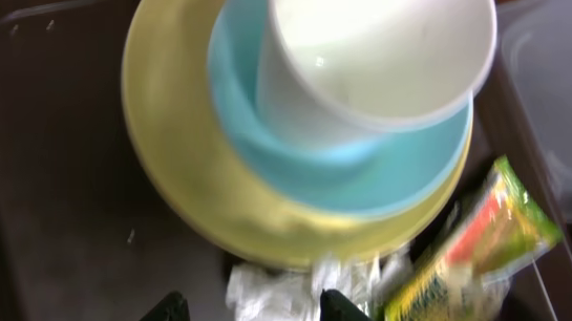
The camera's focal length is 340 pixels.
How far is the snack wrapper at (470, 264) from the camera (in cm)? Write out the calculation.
Actual size ≈ 4.6 cm
Edges: (439, 239), (505, 294)
Size in pixels = √((505 - 439)² + (294 - 239)²) = 86 px
Distance = focal length · actual size / size in pixels = 340 · 4.6 / 86 = 18.2 cm
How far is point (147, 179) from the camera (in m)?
0.174
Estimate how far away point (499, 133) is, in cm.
20.6
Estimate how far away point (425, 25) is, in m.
0.110
